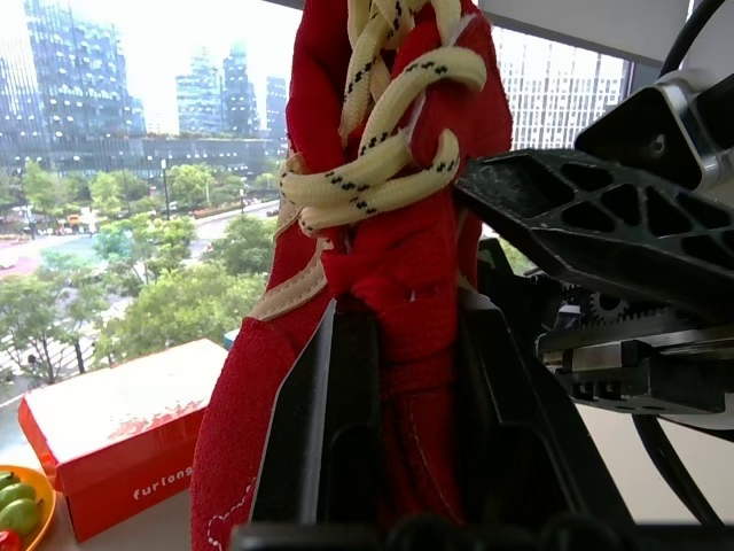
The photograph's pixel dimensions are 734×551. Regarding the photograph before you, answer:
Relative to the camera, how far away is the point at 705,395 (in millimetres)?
102

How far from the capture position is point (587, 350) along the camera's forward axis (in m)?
0.12

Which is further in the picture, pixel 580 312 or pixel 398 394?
pixel 580 312

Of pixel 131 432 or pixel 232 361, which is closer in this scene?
pixel 232 361

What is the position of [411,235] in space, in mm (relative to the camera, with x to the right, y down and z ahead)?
(8, -7, 81)

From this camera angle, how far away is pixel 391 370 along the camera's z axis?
7.5cm

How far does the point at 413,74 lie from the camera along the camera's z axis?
74mm

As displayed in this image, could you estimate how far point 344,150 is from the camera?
85mm

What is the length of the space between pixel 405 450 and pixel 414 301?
0.080 feet

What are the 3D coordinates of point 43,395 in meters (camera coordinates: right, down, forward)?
(-0.383, 0.140, 0.531)

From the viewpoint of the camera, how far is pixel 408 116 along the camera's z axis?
0.248 feet

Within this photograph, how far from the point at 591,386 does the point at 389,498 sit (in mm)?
73

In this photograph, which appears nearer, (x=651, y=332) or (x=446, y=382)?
(x=446, y=382)

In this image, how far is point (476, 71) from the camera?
0.252 ft

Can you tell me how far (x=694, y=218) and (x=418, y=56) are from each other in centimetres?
5.7

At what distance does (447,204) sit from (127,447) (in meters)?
0.49

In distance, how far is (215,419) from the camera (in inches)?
3.66

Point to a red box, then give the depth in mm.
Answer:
(109,441), 449 mm
